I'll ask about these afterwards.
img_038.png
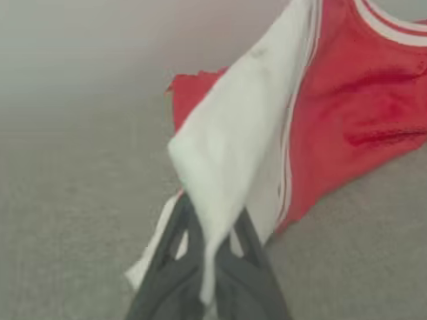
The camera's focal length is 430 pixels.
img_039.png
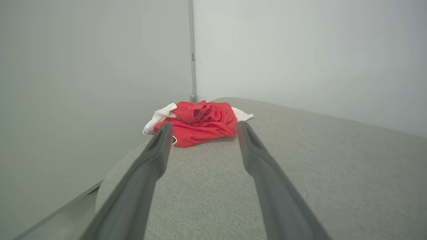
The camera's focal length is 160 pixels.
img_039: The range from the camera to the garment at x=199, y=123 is 14.5 inches.
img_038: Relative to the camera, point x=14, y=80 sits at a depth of 17.9 inches.
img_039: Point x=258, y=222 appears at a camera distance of 8.4 inches.
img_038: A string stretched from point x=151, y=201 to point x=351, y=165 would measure 4.8 inches.
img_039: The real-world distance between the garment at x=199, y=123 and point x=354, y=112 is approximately 23.8 inches.
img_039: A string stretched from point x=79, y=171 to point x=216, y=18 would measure 31.9 inches.
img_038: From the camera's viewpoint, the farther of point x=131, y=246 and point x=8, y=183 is point x=8, y=183.
